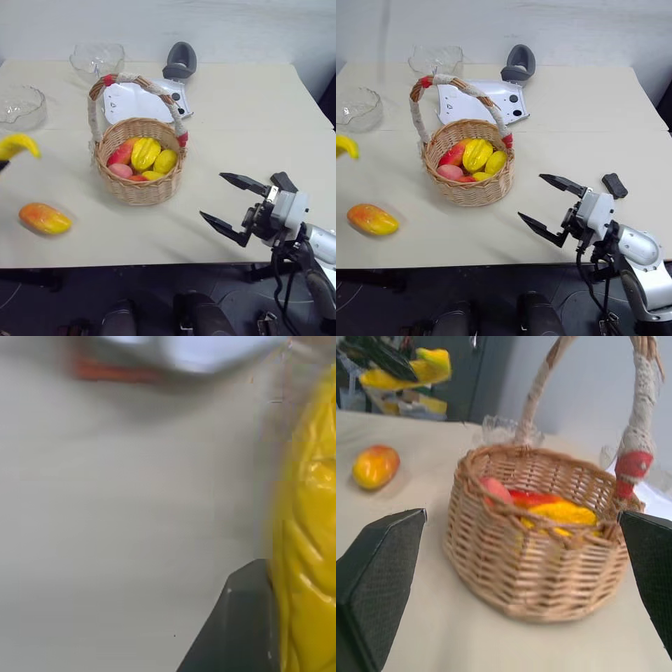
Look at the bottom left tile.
The z-distance from the camera to the spot at pixel (307, 547) is 69 millimeters.
The z-distance from the camera to the spot at pixel (335, 593) is 65 millimeters.
Relative to the camera, the spot at pixel (248, 575) sits at a depth of 74 millimeters.
The spot at pixel (298, 637) sits 65 millimeters from the camera.
The vector from the spot at pixel (248, 575) to the spot at pixel (304, 424) has a length of 28 millimeters.
